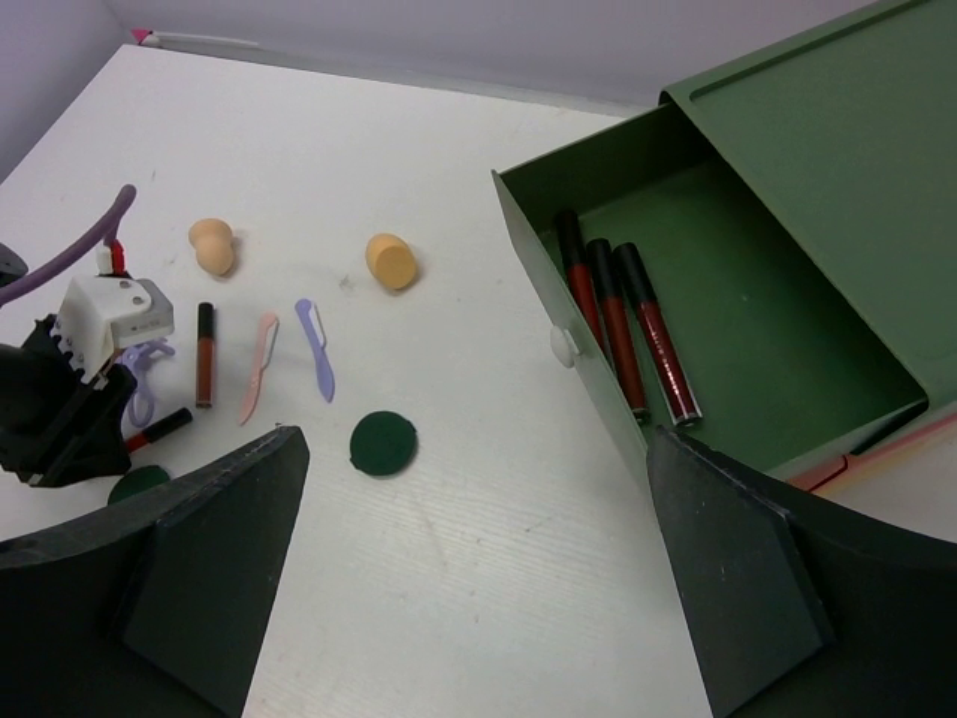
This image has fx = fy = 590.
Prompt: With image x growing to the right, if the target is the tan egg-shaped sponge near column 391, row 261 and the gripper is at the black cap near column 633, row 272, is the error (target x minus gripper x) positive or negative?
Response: negative

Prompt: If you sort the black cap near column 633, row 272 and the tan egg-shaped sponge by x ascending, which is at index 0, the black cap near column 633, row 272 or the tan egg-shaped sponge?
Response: the tan egg-shaped sponge

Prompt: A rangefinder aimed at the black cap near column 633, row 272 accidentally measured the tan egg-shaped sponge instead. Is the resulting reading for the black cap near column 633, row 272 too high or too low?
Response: too high

